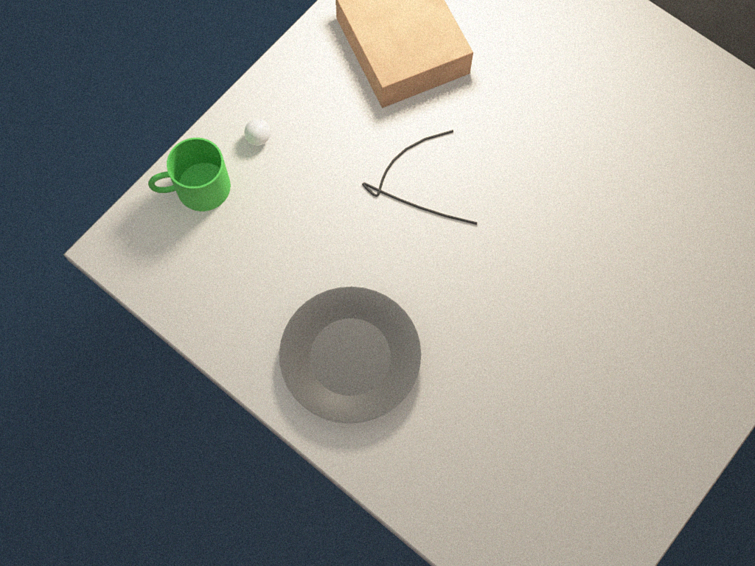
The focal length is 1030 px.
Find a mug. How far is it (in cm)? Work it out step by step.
Position in the image: (195, 171)
Endpoints: (167, 159), (230, 189)
Size in the image = sqrt((230 - 167)^2 + (189 - 159)^2) = 70 px
True size: about 10.7 cm
Depth = focal length * true size / size in the image = 1030 * 10.7 / 70 = 157.4 cm
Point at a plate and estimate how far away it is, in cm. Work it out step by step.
Position in the image: (349, 354)
Endpoints: (279, 355), (420, 355)
Size in the image = 420 - 279 = 141 px
True size: about 21.1 cm
Depth = focal length * true size / size in the image = 1030 * 21.1 / 141 = 154.1 cm
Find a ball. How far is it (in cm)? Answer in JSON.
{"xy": [257, 132], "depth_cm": 164.5}
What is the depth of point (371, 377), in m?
1.546
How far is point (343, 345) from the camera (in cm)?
156.3
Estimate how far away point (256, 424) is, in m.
2.229
